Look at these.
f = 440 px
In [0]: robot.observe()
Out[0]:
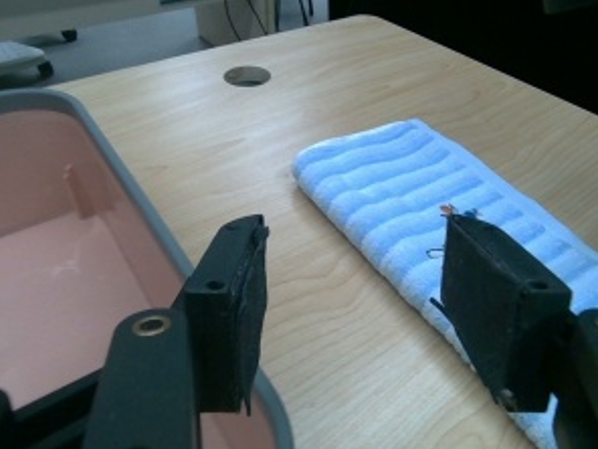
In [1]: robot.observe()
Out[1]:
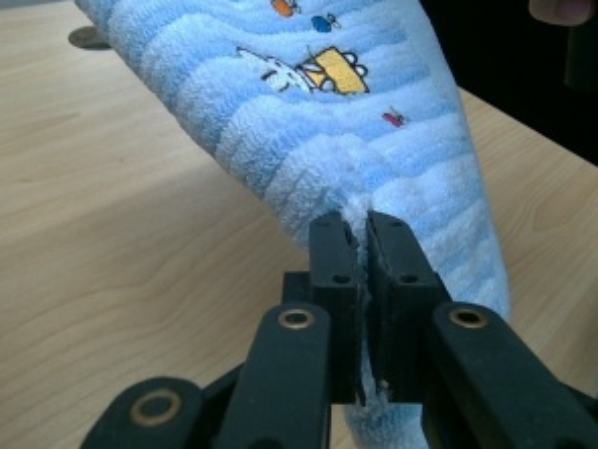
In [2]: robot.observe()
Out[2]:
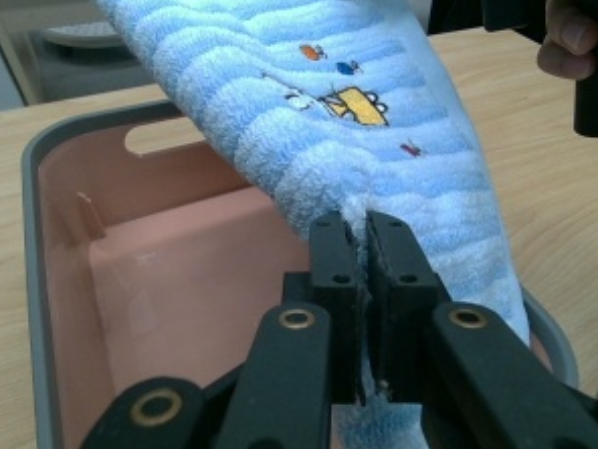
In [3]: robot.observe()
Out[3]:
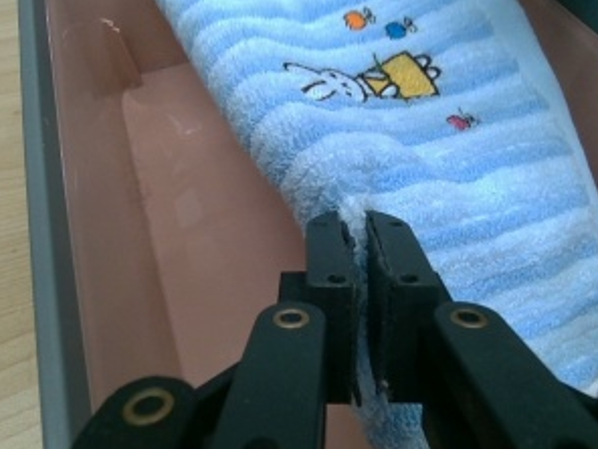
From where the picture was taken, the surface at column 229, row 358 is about 17.2 centimeters away.
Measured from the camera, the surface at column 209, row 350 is 17.3 centimeters away.
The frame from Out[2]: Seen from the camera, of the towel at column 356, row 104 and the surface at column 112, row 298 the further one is the surface at column 112, row 298.
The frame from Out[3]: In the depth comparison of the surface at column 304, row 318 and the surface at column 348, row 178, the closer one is the surface at column 304, row 318.
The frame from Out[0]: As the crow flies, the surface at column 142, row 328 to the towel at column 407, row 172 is 27.3 centimeters.
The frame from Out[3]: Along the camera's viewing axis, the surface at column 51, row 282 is 9.2 centimeters out.
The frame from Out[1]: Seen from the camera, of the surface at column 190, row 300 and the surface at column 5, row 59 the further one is the surface at column 5, row 59.
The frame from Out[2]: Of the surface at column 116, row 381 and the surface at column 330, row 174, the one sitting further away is the surface at column 116, row 381.
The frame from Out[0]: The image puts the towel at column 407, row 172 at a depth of 31.7 centimeters.
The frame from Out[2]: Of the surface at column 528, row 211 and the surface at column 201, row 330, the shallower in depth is the surface at column 201, row 330.
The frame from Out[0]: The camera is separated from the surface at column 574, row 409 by 6.5 centimeters.
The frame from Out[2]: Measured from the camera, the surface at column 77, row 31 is 165.9 centimeters away.
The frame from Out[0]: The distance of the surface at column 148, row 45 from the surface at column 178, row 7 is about 57.9 centimeters.
